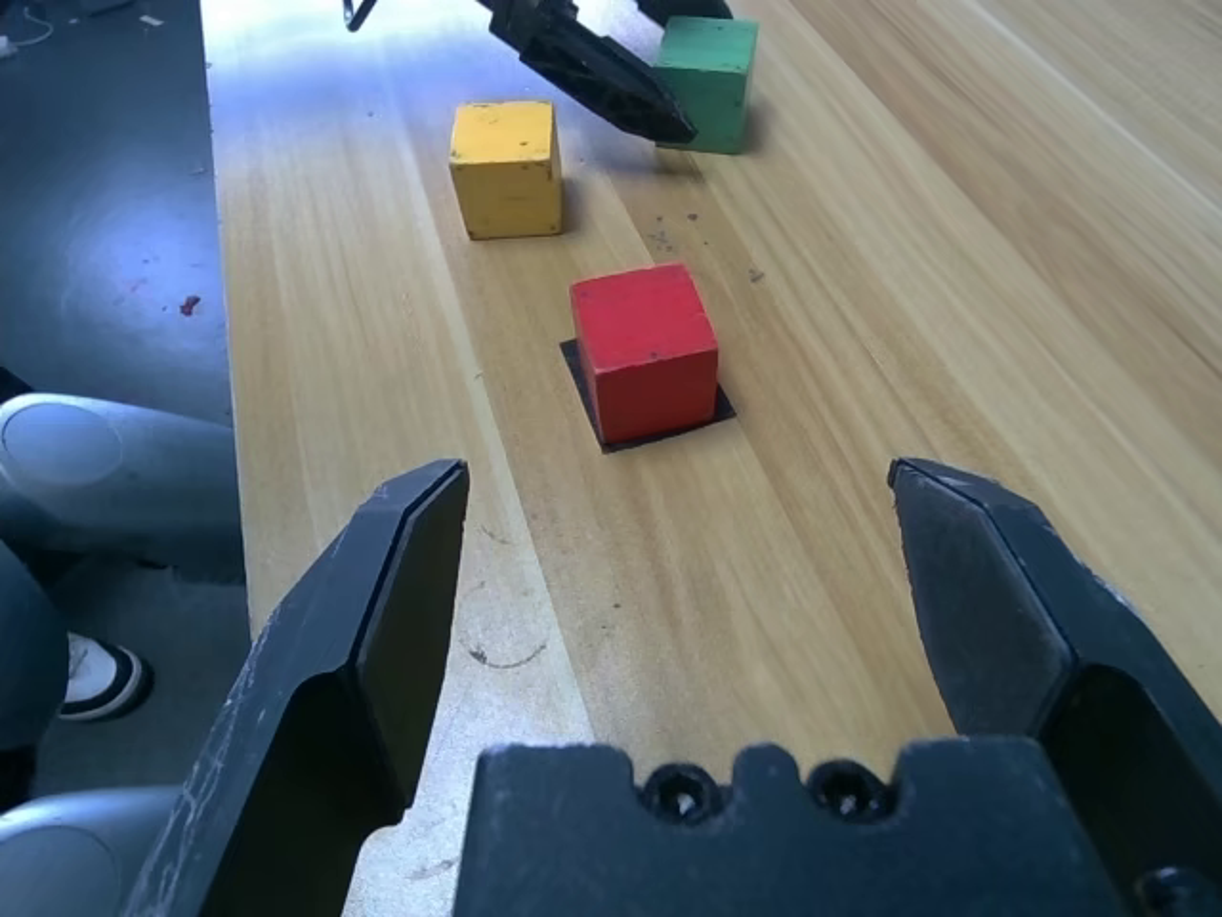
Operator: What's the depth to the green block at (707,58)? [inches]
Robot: 12.5 inches
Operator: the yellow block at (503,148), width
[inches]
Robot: 1.7 inches
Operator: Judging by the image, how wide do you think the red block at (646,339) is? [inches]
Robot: 1.6 inches
